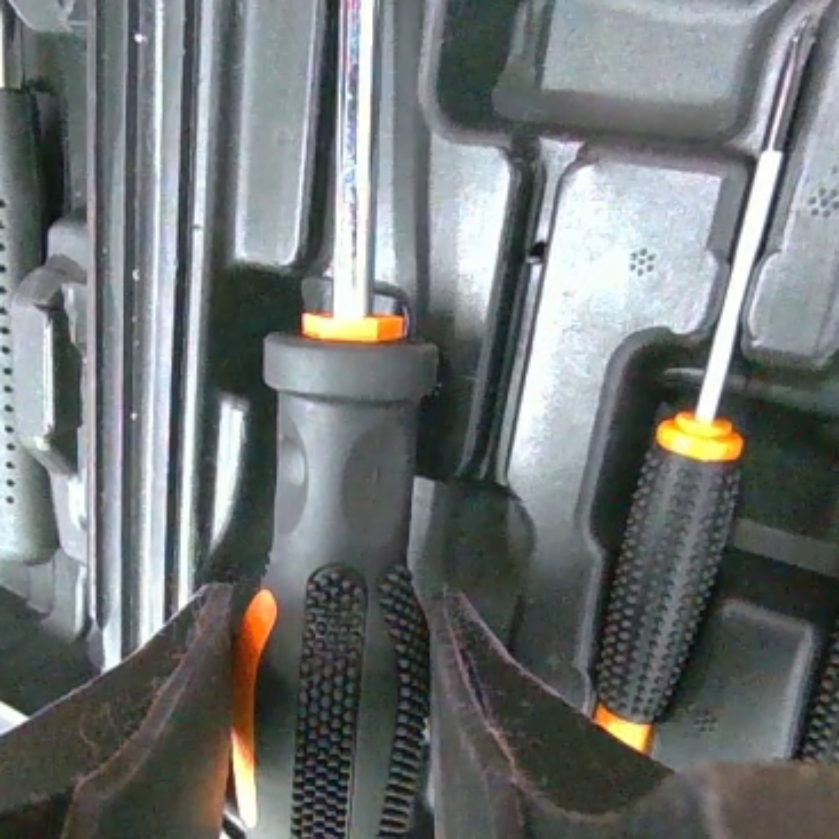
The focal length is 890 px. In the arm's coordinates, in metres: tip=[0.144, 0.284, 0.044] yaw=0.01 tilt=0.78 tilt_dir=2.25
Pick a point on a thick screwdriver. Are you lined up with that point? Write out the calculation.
Thick screwdriver: at (337, 529)
Where the gripper would land, going straight down: (365, 595)
Gap right in the picture ≈ 0.011 m, after correcting for the viewing angle (in raw pixels, the point is left of the landing spot)
Gap up in the picture ≈ 0.022 m
Picture right, in the arm's axes = (cos(yaw), sin(yaw)) = (cos(0.01), sin(0.01)) = (1.000, 0.010)
Picture up, in the arm's axes = (-sin(yaw), cos(yaw)) = (-0.010, 1.000)
Move = gap right * picture right + gap up * picture up = 0.011 * (1.000, 0.010) + 0.022 * (-0.010, 1.000) = (0.011, 0.022) m
New position = tip + move = (0.144, 0.284) + (0.011, 0.022) = (0.155, 0.306) m
Length of the move = sqrt(0.011^2 + 0.022^2) = 0.025 m
Lined up (within 0.02 m)? 0.025 >= 0.02, so no
